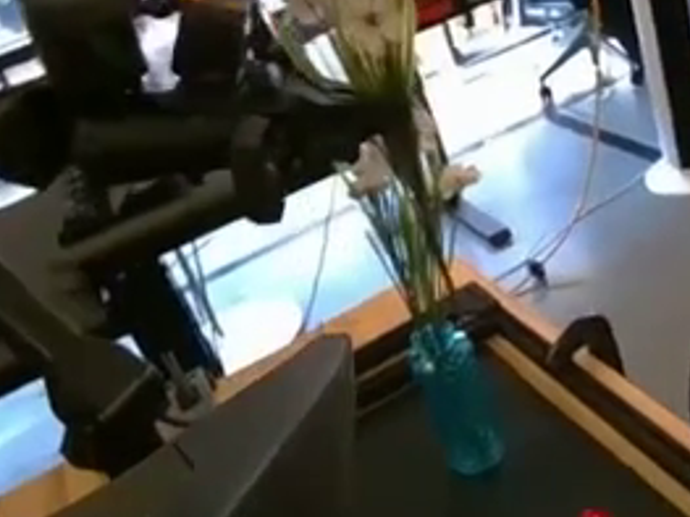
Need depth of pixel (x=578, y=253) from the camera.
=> Roughly 2.57 m.
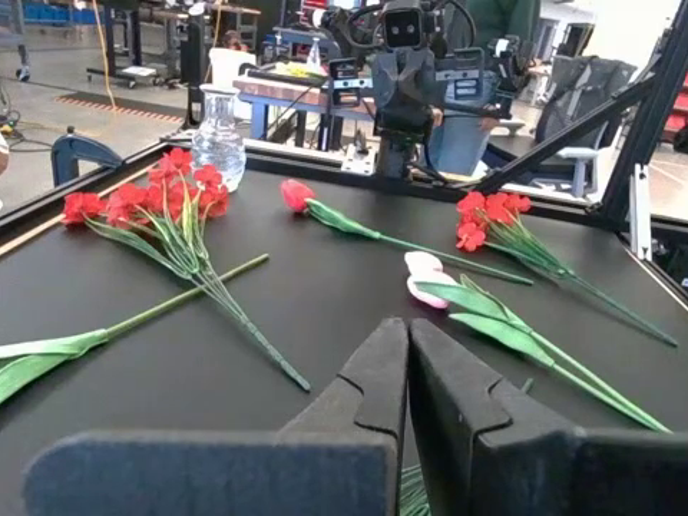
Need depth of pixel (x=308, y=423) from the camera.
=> Roughly 0.06 m.
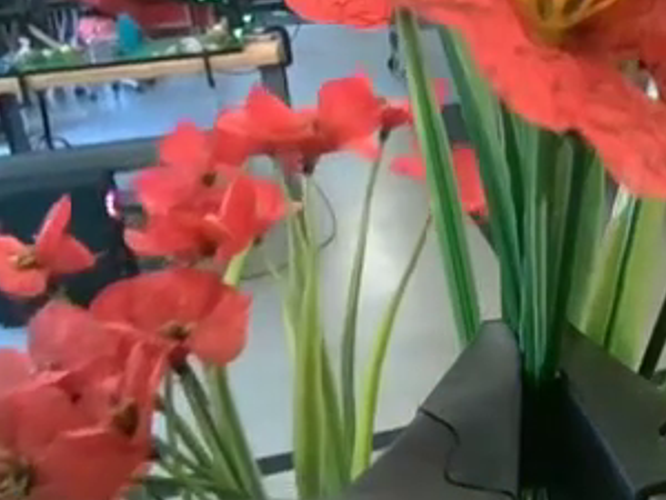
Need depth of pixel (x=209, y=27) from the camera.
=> Roughly 3.21 m.
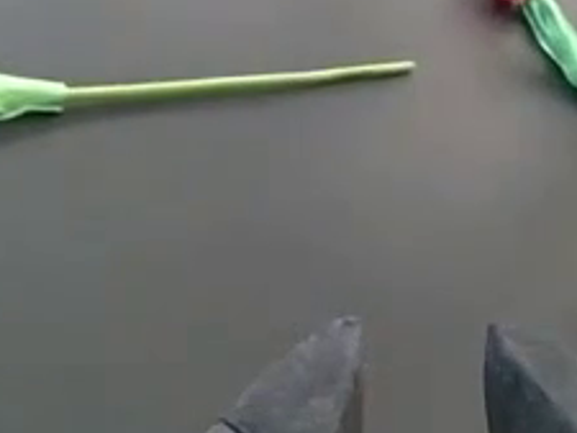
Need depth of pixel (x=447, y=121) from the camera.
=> Roughly 0.40 m.
